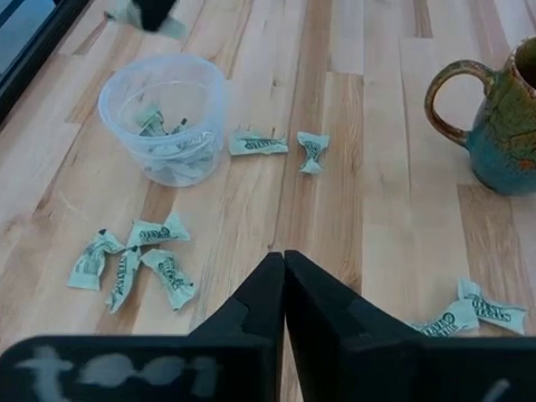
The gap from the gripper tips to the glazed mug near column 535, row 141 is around 25.7 cm.
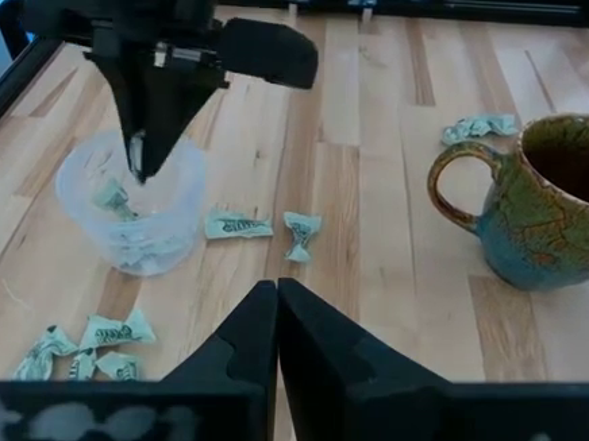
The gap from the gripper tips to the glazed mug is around 24.5 cm.
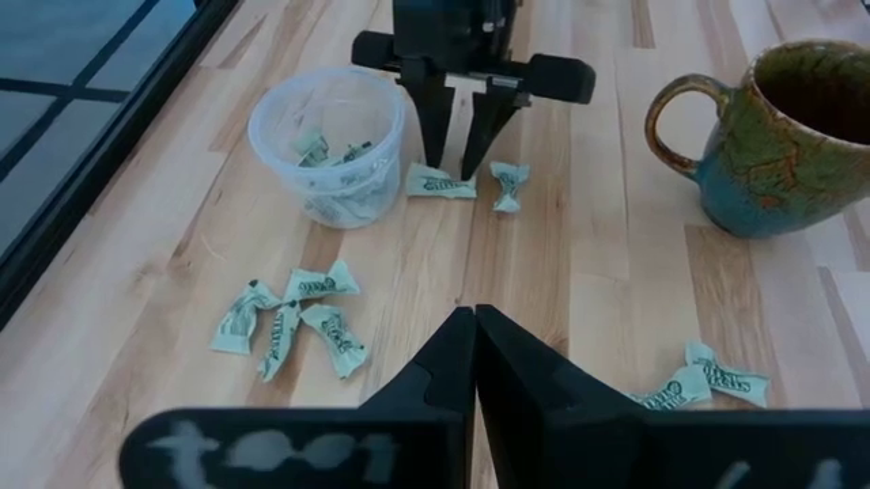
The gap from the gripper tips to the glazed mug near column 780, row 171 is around 25.6 cm.
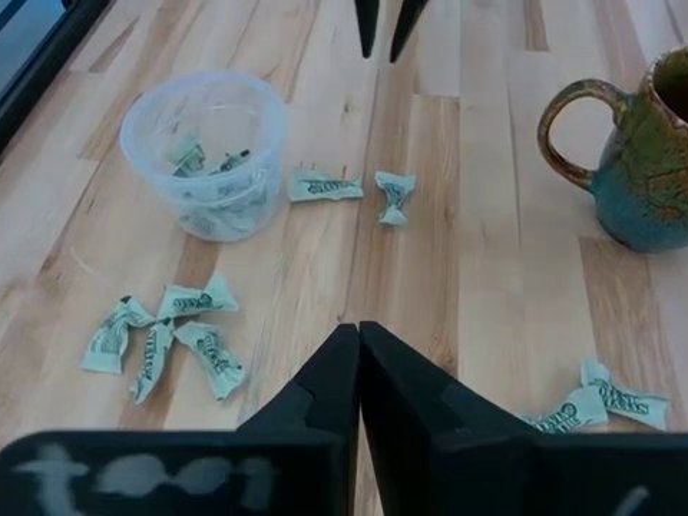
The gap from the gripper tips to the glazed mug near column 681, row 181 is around 25.6 cm.
